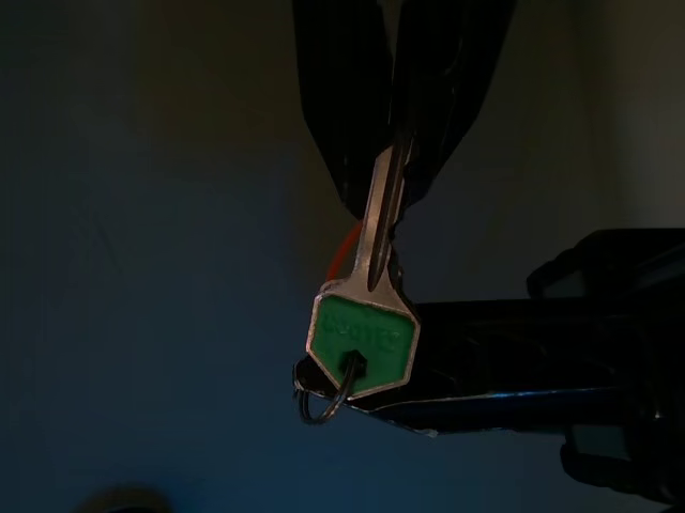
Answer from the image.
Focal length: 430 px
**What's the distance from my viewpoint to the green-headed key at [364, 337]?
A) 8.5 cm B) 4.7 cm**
A)

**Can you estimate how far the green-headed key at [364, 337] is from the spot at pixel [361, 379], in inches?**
0.4 in.

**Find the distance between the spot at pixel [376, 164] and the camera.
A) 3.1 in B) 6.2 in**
A)

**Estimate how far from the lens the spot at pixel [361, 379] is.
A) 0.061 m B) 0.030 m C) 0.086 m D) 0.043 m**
C)

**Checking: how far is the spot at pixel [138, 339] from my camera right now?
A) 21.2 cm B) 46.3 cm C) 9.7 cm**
A)

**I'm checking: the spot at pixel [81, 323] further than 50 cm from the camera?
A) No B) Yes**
A)

